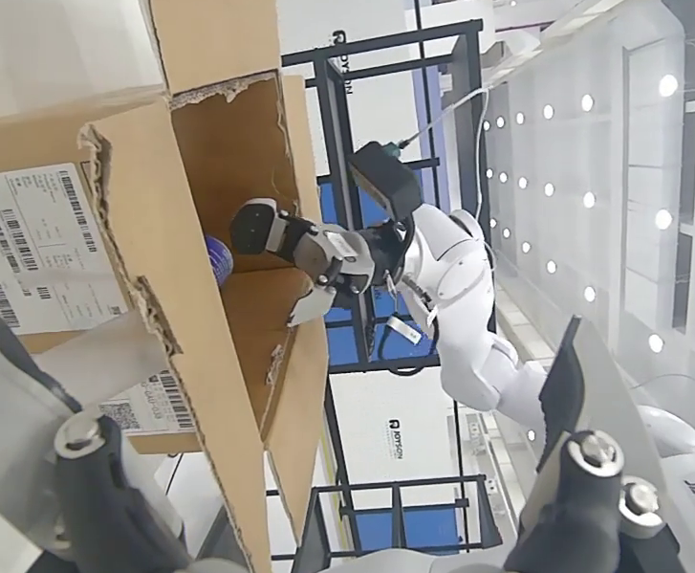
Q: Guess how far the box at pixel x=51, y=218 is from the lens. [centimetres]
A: 24.8 cm
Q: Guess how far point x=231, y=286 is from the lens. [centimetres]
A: 55.6 cm
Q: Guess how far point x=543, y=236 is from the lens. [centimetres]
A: 676.0 cm
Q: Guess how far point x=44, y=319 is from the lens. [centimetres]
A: 27.9 cm
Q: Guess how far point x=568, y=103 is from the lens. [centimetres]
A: 592.7 cm
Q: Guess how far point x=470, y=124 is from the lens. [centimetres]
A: 108.4 cm
